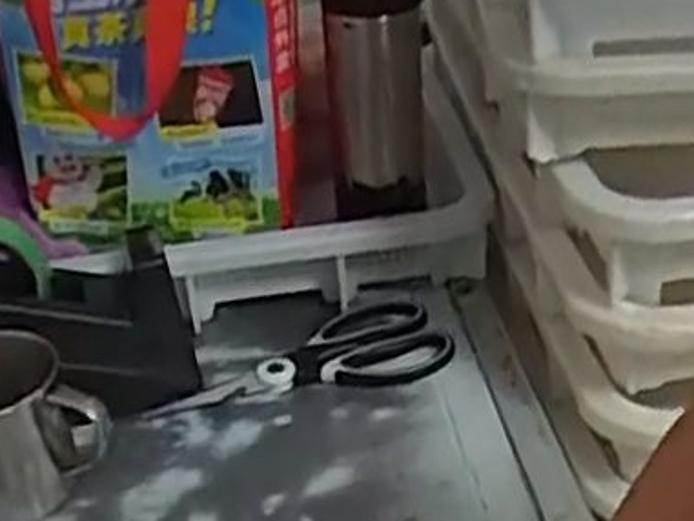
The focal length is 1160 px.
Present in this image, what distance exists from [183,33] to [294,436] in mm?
254

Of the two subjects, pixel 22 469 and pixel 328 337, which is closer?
pixel 22 469

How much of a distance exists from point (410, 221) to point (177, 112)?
16.9 centimetres

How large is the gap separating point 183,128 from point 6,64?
115mm

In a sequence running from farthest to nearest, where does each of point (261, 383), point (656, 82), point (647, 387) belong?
1. point (261, 383)
2. point (647, 387)
3. point (656, 82)

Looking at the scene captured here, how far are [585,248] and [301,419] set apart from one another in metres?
0.203

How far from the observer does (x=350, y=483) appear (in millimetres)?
647

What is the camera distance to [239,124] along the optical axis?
29.87 inches

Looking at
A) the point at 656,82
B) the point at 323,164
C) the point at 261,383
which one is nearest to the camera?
the point at 656,82

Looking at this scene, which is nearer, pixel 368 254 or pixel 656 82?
pixel 656 82

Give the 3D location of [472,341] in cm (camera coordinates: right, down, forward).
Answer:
(8.2, 5.3, 75.2)

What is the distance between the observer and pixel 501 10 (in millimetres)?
642

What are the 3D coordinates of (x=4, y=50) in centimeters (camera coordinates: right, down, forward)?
(-21.0, -12.9, 72.0)

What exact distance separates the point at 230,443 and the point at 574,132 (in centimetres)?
27.3

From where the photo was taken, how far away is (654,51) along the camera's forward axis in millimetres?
587

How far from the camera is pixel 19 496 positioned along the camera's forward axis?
0.652 m

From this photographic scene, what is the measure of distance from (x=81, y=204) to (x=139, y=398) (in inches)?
6.38

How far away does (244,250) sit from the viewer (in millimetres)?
761

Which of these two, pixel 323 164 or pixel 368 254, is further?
pixel 323 164

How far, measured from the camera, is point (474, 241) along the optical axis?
0.795 m

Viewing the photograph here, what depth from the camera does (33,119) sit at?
0.762 metres

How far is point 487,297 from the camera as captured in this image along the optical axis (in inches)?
31.63

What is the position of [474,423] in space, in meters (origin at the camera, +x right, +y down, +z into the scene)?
(0.075, 0.095, 0.676)
